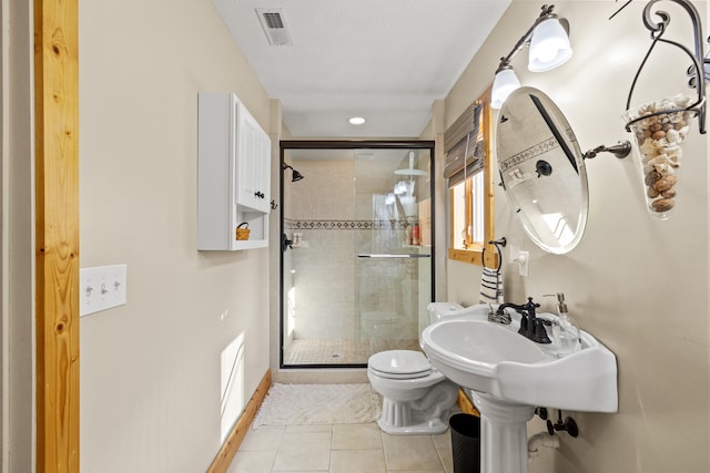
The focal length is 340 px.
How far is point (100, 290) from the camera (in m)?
0.95
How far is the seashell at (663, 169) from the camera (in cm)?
80.3
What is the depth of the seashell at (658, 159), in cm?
80.3
